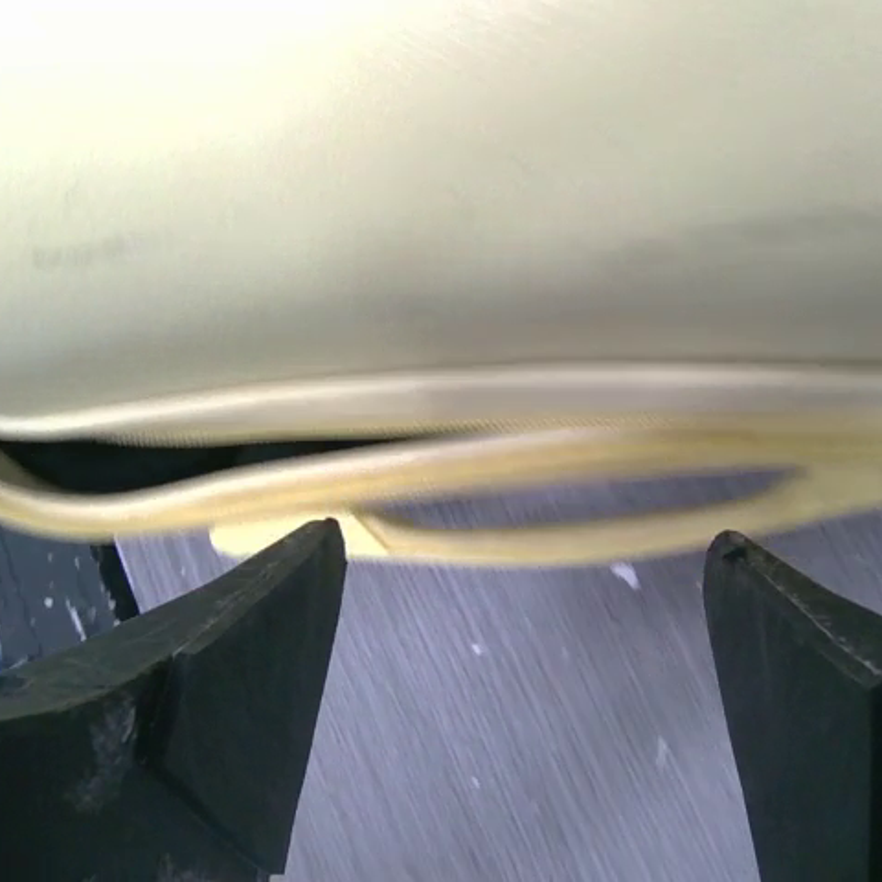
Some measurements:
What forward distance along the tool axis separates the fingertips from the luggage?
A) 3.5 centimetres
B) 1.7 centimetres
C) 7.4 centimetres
B
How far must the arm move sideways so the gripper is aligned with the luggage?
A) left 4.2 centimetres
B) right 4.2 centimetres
A
